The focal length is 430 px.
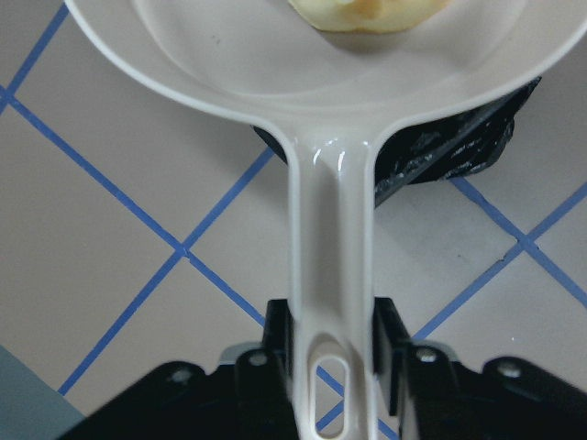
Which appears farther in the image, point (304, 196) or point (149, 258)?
point (149, 258)

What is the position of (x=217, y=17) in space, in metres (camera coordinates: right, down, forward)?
(-0.038, -0.092, 0.196)

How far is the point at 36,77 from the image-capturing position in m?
0.427

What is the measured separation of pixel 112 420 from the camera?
8.7cm

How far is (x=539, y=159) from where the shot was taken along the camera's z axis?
0.388m

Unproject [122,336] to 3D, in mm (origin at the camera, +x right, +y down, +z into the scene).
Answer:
(-197, 130, 473)

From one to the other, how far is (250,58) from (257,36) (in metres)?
0.011

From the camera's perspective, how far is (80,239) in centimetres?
45.7

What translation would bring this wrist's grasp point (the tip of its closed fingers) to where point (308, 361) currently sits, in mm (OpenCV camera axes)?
(-9, 12, -8)

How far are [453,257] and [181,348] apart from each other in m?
0.301

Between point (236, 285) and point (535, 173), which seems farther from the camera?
point (236, 285)

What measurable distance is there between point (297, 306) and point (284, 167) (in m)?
0.280

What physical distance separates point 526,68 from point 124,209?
39.3 cm

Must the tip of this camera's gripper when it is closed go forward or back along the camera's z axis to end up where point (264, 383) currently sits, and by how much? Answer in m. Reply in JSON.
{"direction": "back", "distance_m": 0.063}

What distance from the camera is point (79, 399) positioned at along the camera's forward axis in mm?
495

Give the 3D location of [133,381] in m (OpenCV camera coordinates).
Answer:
(-0.189, 0.184, 0.482)

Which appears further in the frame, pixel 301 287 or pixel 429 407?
pixel 301 287

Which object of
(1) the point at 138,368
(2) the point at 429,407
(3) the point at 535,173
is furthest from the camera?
(1) the point at 138,368

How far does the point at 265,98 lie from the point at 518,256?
1.051 feet

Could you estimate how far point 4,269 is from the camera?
18.68 inches

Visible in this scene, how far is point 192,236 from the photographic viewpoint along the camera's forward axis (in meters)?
0.441

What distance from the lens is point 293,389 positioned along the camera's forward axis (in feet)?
0.479

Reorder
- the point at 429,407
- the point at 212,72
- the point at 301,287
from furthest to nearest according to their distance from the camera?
1. the point at 212,72
2. the point at 301,287
3. the point at 429,407

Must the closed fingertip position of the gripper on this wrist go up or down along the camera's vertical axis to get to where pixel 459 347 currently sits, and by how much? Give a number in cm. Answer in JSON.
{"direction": "down", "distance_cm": 9.1}

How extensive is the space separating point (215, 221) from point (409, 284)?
20.5 cm

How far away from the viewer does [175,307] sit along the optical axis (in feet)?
1.504

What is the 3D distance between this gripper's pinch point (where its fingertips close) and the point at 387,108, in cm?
9.6
